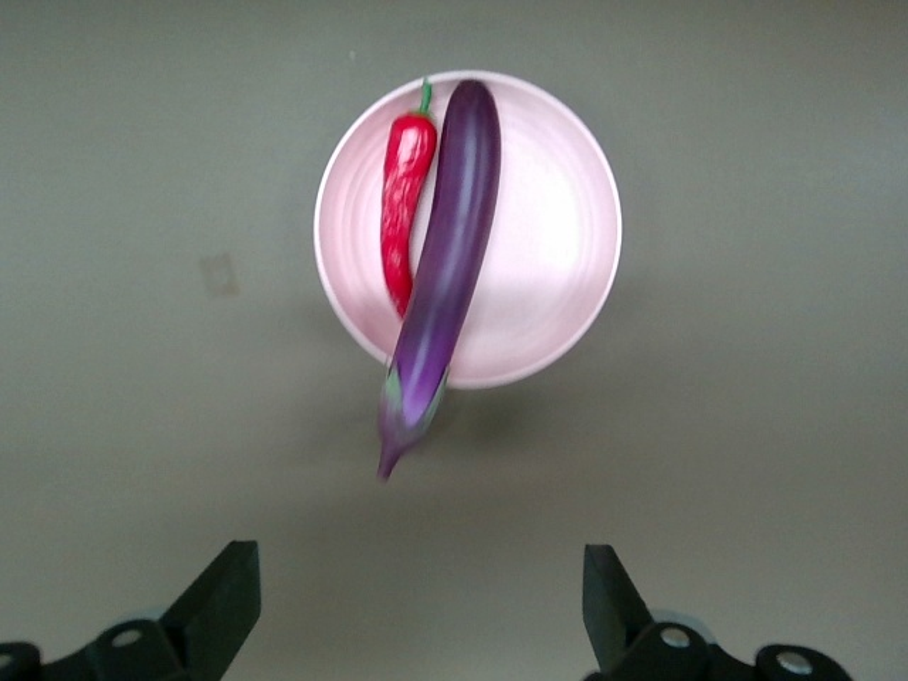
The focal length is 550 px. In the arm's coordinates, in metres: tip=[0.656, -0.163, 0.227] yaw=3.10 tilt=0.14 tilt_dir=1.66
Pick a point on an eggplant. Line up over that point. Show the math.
Eggplant: pixel (464, 199)
Where the gripper would land: (436, 385)
Offset right in the picture ≈ 0.019 m
Offset up in the picture ≈ 0.110 m
Picture right, in the arm's axes = (cos(yaw), sin(yaw)) = (cos(3.10), sin(3.10)) = (-0.999, 0.042)
Picture up, in the arm's axes = (-sin(yaw), cos(yaw)) = (-0.042, -0.999)
Move = offset right × picture right + offset up × picture up = 0.019 × (-0.999, 0.042) + 0.110 × (-0.042, -0.999) = (-0.024, -0.109) m
Target = tip + move = (0.656, -0.163) + (-0.024, -0.109) = (0.632, -0.272) m
Length of the move = √((-0.024)² + (-0.109)²) = 0.112 m
Lined up already (within 0.02 m)? 0.112 ≥ 0.02, so no
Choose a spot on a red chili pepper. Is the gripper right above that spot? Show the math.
Red chili pepper: pixel (407, 156)
Where the gripper would land: (436, 385)
Offset right in the picture ≈ -0.015 m
Offset up in the picture ≈ 0.137 m
Picture right, in the arm's axes = (cos(yaw), sin(yaw)) = (cos(3.10), sin(3.10)) = (-0.999, 0.042)
Picture up, in the arm's axes = (-sin(yaw), cos(yaw)) = (-0.042, -0.999)
Move = offset right × picture right + offset up × picture up = -0.015 × (-0.999, 0.042) + 0.137 × (-0.042, -0.999) = (0.009, -0.137) m
Target = tip + move = (0.656, -0.163) + (0.009, -0.137) = (0.665, -0.300) m
Length of the move = √(0.009² + (-0.137)²) = 0.137 m
Lined up (within 0.02 m)? 0.137 ≥ 0.02, so no
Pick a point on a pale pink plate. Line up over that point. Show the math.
Pale pink plate: pixel (549, 266)
Where the gripper would land: (436, 385)
Offset right in the picture ≈ 0.078 m
Offset up in the picture ≈ 0.066 m
Picture right, in the arm's axes = (cos(yaw), sin(yaw)) = (cos(3.10), sin(3.10)) = (-0.999, 0.042)
Picture up, in the arm's axes = (-sin(yaw), cos(yaw)) = (-0.042, -0.999)
Move = offset right × picture right + offset up × picture up = 0.078 × (-0.999, 0.042) + 0.066 × (-0.042, -0.999) = (-0.081, -0.063) m
Target = tip + move = (0.656, -0.163) + (-0.081, -0.063) = (0.575, -0.226) m
Length of the move = √((-0.081)² + (-0.063)²) = 0.103 m
Lined up already (within 0.02 m)? 0.103 ≥ 0.02, so no
